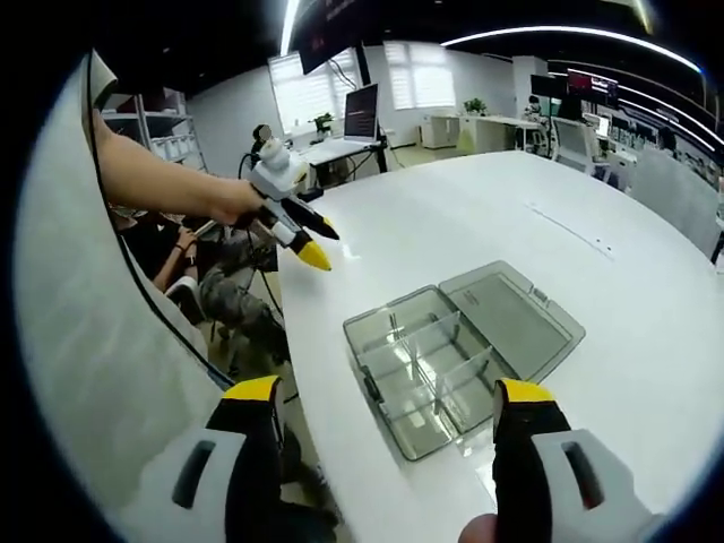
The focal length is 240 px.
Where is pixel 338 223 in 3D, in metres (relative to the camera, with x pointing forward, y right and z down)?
(0.552, -0.099, -0.122)

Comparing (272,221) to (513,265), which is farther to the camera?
(513,265)

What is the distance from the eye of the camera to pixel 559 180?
24.66 inches

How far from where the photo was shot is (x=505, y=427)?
69 millimetres

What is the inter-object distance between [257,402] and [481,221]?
0.497m

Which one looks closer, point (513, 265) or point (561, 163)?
point (513, 265)

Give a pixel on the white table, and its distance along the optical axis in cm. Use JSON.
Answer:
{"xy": [498, 226], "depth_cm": 44.0}

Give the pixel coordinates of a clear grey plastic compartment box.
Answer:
(421, 381)

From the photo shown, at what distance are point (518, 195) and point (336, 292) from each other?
0.541 meters

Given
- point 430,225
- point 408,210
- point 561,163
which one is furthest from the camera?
point 561,163

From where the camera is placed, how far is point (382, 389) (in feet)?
0.770

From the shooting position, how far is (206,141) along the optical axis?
2917mm

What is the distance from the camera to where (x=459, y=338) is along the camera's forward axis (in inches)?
10.07

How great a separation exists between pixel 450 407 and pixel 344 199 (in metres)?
0.616

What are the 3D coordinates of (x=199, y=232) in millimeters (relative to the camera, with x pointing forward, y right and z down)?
(985, -960, -225)

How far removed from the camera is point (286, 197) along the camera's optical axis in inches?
13.87

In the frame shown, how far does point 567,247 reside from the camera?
0.356 meters

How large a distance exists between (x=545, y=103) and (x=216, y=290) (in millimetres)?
4484

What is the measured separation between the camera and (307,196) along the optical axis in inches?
28.16
